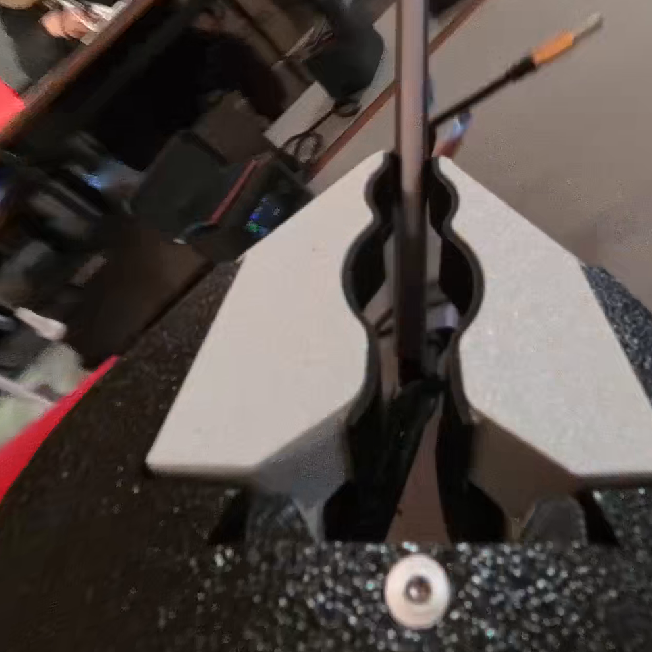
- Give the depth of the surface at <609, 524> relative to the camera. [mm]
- 61mm
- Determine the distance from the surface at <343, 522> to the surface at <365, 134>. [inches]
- 11.6in
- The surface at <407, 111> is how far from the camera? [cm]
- 12.3cm
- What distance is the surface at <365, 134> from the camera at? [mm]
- 393mm
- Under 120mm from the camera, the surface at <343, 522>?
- no
